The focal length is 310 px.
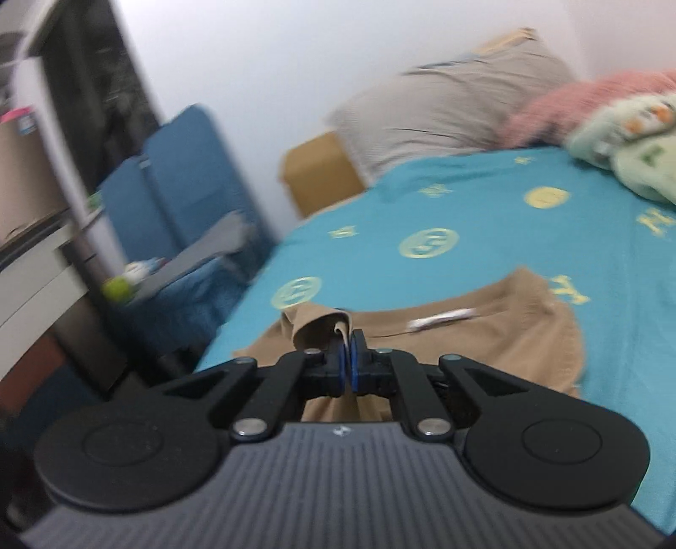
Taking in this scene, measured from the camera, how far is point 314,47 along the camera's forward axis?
2.660ft

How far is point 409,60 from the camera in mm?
780

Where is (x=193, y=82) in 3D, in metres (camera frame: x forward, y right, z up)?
(0.929, -0.558, 0.673)

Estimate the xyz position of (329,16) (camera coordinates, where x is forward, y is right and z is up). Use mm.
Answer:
(750, -44, 766)

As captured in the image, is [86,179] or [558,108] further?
[86,179]

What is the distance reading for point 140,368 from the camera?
2.072 feet

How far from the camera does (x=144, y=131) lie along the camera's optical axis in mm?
1134

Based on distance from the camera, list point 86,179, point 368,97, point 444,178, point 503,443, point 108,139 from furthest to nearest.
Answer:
1. point 86,179
2. point 108,139
3. point 368,97
4. point 444,178
5. point 503,443

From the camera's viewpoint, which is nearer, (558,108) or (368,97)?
(558,108)

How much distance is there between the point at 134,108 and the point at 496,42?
4.860 ft

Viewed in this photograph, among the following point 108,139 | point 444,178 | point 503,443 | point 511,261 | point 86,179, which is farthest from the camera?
point 86,179

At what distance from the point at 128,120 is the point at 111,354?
46.06 inches

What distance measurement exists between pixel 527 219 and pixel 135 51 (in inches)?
58.70

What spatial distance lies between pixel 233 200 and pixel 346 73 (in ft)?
1.948

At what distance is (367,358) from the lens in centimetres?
10.0

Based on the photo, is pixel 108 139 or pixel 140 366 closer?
pixel 140 366

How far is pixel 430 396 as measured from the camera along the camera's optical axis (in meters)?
0.067

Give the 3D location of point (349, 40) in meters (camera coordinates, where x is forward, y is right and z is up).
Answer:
(0.782, 0.017, 0.682)

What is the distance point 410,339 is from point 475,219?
0.798ft

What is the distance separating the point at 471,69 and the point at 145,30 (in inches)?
49.04

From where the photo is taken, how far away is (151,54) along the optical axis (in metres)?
0.880

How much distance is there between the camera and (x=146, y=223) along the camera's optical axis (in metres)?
1.158

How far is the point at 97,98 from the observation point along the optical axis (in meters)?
1.098
